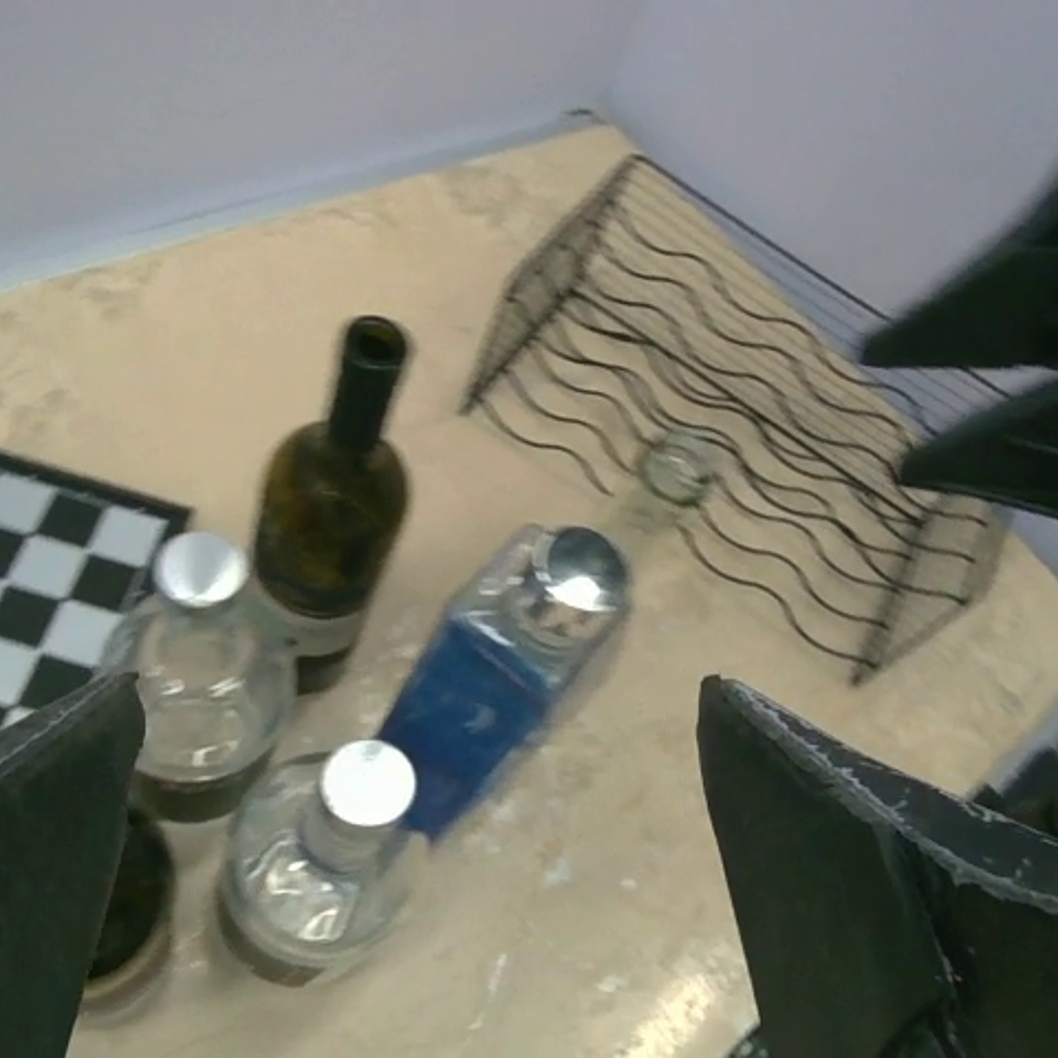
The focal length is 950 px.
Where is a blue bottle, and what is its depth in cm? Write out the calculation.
Location: (534, 616)
Edge pixels: (436, 631), (551, 713)
Apparent span = √((551 - 436)² + (713 - 631)²) = 141 px
Actual span ≈ 5.2 cm
Distance from the camera = focal length · actual span / apparent span = 950 · 5.2 / 141 = 35.0 cm
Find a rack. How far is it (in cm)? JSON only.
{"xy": [651, 340], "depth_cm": 85.4}
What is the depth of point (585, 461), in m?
0.763
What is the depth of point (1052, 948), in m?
0.060
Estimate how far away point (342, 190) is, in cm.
85.3
